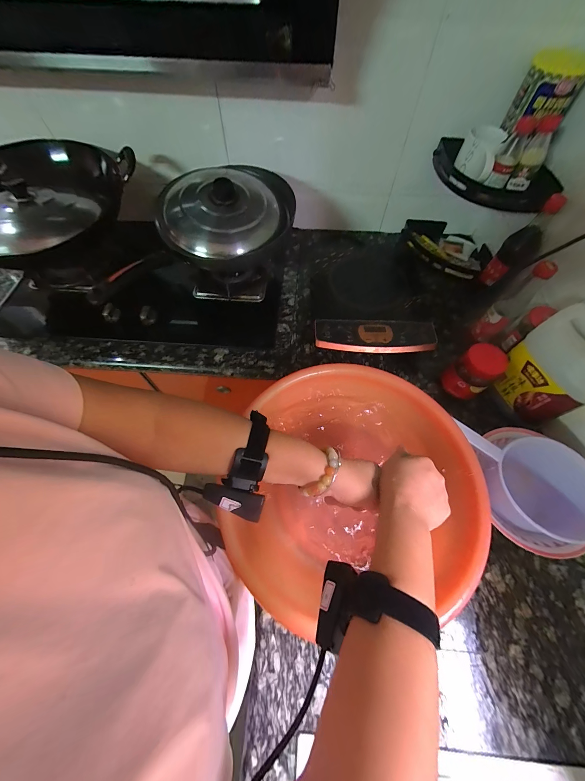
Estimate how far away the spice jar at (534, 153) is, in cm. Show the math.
Endpoints: (549, 115), (516, 191)
Physical size ≈ 17.9 cm
Size in the image = sqrt((549 - 516)^2 + (191 - 115)^2) = 83 px
Focal length ≈ 270 px
Depth = focal length * physical size / size in the image = 270 * 17.9 / 83 = 58.2 cm
